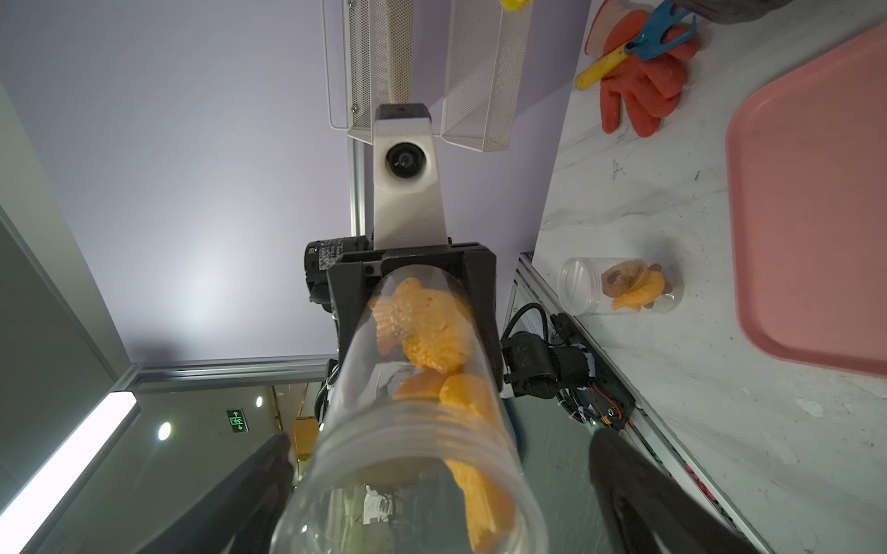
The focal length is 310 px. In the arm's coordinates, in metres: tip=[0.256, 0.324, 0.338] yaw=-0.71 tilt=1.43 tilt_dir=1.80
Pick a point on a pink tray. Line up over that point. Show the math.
Pink tray: at (780, 183)
Where the gripper would land: right of the picture
Gap right in the picture ≈ -0.099 m
Gap up in the picture ≈ 0.149 m
Picture right, in the arm's axes = (cos(yaw), sin(yaw)) = (cos(-0.71), sin(-0.71)) = (0.758, -0.652)
Picture up, in the arm's axes = (-sin(yaw), cos(yaw)) = (0.652, 0.758)
Move = gap right × picture right + gap up × picture up = -0.099 × (0.758, -0.652) + 0.149 × (0.652, 0.758) = (0.022, 0.177) m
New position = tip + move = (0.256, 0.324) + (0.022, 0.177) = (0.278, 0.501) m
Distance to move = √(0.022² + 0.177²) = 0.178 m
Lined up before moving (within 0.02 m)? 0.178 ≥ 0.02, so no
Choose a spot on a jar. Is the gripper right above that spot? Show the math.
Jar: at (602, 285)
Where the gripper would land: right of the picture
Gap right in the picture ≈ -0.216 m
Gap up in the picture ≈ 0.078 m
Picture right, in the arm's axes = (cos(yaw), sin(yaw)) = (cos(-0.71), sin(-0.71)) = (0.758, -0.652)
Picture up, in the arm's axes = (-sin(yaw), cos(yaw)) = (0.652, 0.758)
Move = gap right × picture right + gap up × picture up = -0.216 × (0.758, -0.652) + 0.078 × (0.652, 0.758) = (-0.113, 0.200) m
New position = tip + move = (0.256, 0.324) + (-0.113, 0.200) = (0.143, 0.524) m
Distance to move = √((-0.113)² + 0.200²) = 0.230 m
Lined up (within 0.02 m)? 0.230 ≥ 0.02, so no
